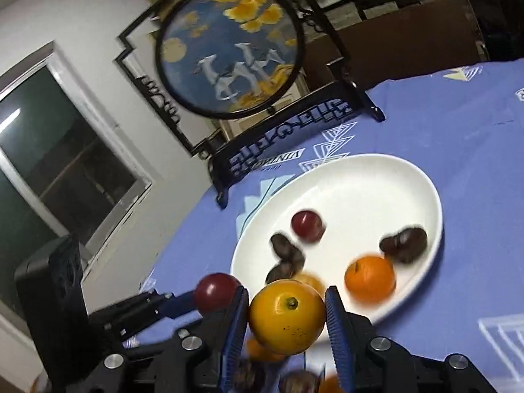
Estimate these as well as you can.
The breadth of the yellow-orange citrus is about 0.035 meters.
